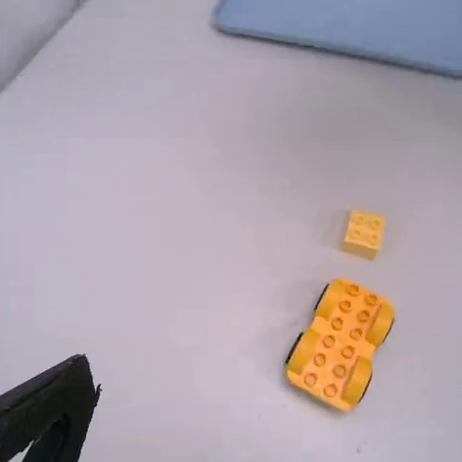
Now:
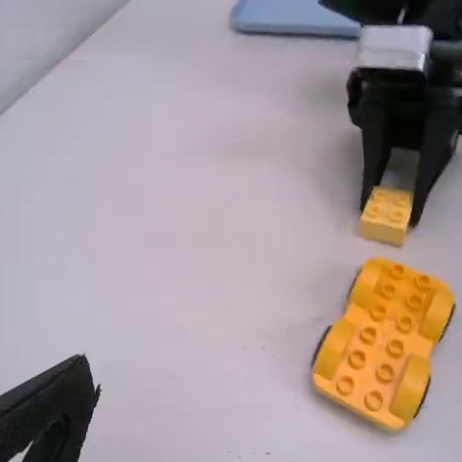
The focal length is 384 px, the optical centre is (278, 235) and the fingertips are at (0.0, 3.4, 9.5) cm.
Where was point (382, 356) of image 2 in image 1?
[338, 357]
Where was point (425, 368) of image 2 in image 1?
[369, 366]
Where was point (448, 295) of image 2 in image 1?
[390, 310]
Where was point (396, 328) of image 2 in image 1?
[350, 336]
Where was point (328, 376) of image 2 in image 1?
[298, 372]
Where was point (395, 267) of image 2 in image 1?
[352, 286]
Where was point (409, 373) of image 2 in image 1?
[357, 370]
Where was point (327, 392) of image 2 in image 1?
[297, 384]
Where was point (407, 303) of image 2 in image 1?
[359, 317]
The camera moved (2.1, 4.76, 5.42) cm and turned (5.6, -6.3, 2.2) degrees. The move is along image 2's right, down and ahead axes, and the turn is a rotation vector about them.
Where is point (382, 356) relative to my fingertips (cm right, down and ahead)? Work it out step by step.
Match in image 1: (338, 357)
Lens distortion: small
With the camera's turn undone = (338, 357) rotated by (-5.6, 6.3, -2.2) degrees = (391, 400)
Parallax in y = 400 - 356 = 44 px
Pixels from centre = 400 - 235 = 165 px
Depth = (focal length · move down - pixels from centre · move ahead) / parallax = (384 · 4.76 - 165 · 5.42) / 44 = (1827.84 - 894.3) / 44 = 933.54 / 44 = 21.2 cm
Right of the camera = (x - centre x) · depth / focal length = (382 - 278) · 21.2 / 384 = 5.7 cm
Down from the camera = (y - centre y) · depth / focal length = (356 - 235) · 21.2 / 384 = 6.7 cm
Offset = (right, down, depth) - fingertips = (5.7, 6.7, 21.2) - (0.0, 3.4, 9.5) = (5.7, 3.3, 11.7) cm
Between the fingers? no
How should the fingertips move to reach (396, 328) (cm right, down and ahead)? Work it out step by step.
Match in image 1: (350, 336)
Lens distortion: small
With the camera's turn undone = (350, 336) rotated by (-5.6, 6.3, -2.2) degrees = (403, 377)
Parallax in y = 377 - 328 = 49 px
Pixels from centre = 377 - 235 = 142 px
Depth = (focal length · move down - pixels from centre · move ahead) / parallax = (384 · 4.76 - 142 · 5.42) / 49 = (1827.84 - 769.64) / 49 = 1058.2 / 49 = 21.6 cm
Right of the camera = (x - centre x) · depth / focal length = (396 - 278) · 21.6 / 384 = 6.6 cm
Down from the camera = (y - centre y) · depth / focal length = (328 - 235) · 21.6 / 384 = 5.2 cm
Offset = (right, down, depth) - fingertips = (6.6, 5.2, 21.6) - (0.0, 3.4, 9.5) = (6.6, 1.8, 12.1) cm
Between the fingers? no
